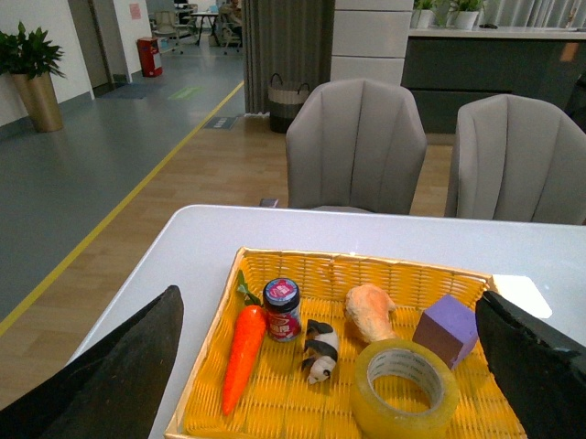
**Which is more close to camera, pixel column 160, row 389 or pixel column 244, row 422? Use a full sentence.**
When pixel column 160, row 389 and pixel column 244, row 422 are compared by distance to the camera, the closer is pixel column 160, row 389.

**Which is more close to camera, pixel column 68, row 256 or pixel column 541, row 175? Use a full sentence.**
When pixel column 68, row 256 and pixel column 541, row 175 are compared by distance to the camera, the closer is pixel column 541, row 175.

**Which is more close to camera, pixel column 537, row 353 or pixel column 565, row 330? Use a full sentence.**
When pixel column 537, row 353 and pixel column 565, row 330 are compared by distance to the camera, the closer is pixel column 537, row 353.

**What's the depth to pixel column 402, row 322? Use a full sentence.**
Measured from the camera, pixel column 402, row 322 is 0.521 m away.

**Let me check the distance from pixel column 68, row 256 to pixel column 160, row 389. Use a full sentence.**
As the crow flies, pixel column 68, row 256 to pixel column 160, row 389 is 2.000 m.

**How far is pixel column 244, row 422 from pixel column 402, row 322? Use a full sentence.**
A string stretched from pixel column 244, row 422 to pixel column 402, row 322 would measure 0.256 m.

